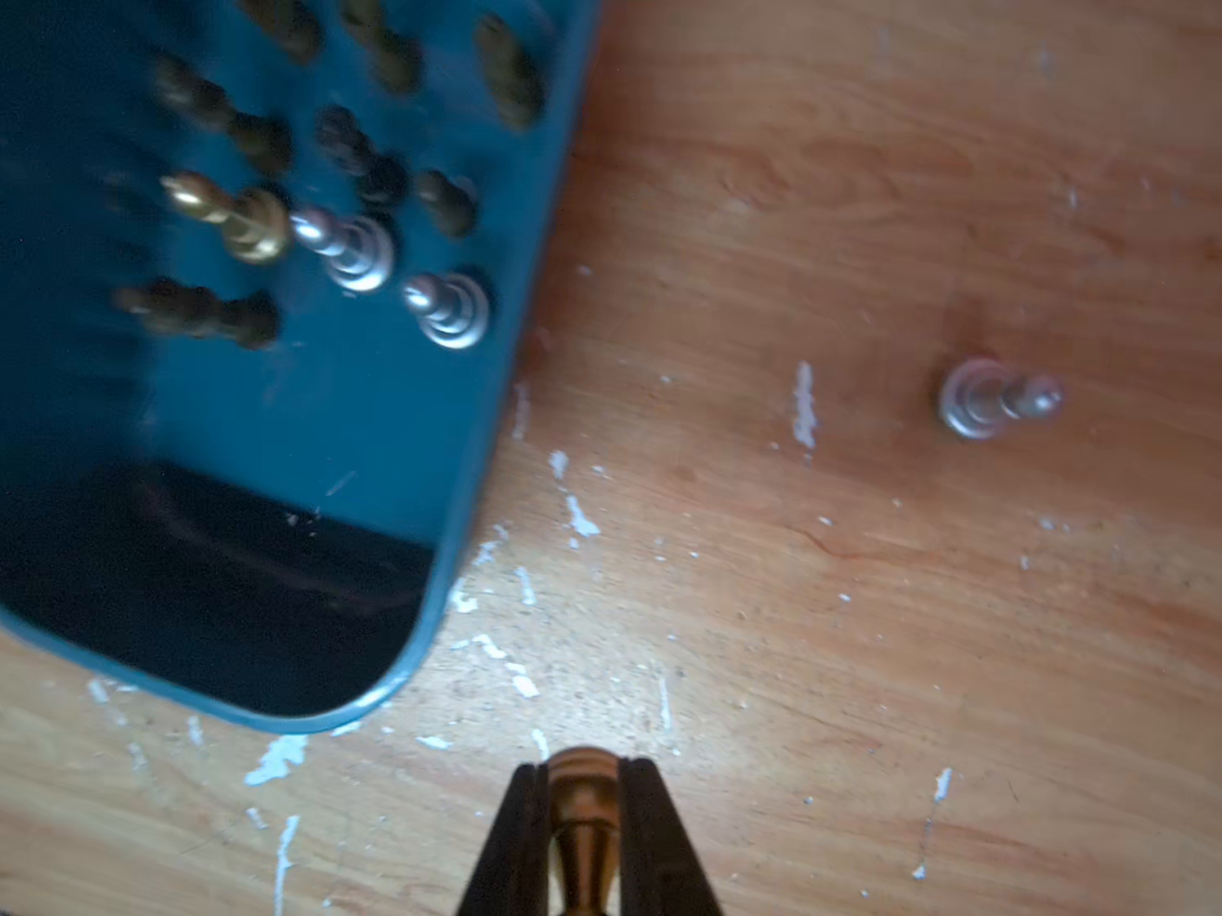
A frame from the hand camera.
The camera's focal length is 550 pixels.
What is the distance between the camera and the silver pawn at (986, 397)? Answer: 6.9 inches
